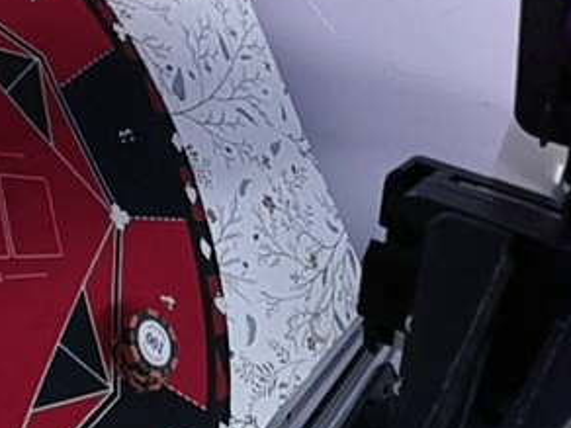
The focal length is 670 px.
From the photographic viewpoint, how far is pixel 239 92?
62.0cm

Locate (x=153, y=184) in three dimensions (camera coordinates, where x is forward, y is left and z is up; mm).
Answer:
(453, 91, 20)

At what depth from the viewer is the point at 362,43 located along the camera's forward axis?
0.745 meters

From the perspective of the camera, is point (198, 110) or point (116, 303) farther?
point (198, 110)

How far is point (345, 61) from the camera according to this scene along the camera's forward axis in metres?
0.757

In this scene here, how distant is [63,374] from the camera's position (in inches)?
12.78

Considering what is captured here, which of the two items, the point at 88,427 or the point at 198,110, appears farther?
the point at 198,110

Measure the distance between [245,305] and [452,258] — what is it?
371 mm

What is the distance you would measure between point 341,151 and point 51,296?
1.616ft

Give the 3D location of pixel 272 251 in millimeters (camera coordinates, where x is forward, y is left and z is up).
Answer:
(568, 11, -31)

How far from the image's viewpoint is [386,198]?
0.169 metres

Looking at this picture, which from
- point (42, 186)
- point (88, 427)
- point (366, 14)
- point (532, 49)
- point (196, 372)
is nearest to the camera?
point (532, 49)

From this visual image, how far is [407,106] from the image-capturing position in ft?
2.424

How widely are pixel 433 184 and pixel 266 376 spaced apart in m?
0.354

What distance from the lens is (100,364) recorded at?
0.351 meters

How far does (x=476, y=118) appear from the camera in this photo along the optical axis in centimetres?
71.1

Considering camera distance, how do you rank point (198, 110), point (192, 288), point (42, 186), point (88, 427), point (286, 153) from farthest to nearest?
point (286, 153)
point (198, 110)
point (192, 288)
point (42, 186)
point (88, 427)

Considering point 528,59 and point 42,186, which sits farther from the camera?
point 42,186

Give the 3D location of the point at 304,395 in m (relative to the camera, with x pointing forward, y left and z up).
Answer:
(0.527, -0.013, -0.147)

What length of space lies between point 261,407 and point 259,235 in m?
0.151

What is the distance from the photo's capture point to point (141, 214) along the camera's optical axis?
0.430 metres

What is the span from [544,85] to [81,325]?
0.955 ft

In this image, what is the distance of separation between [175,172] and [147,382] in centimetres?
17.0
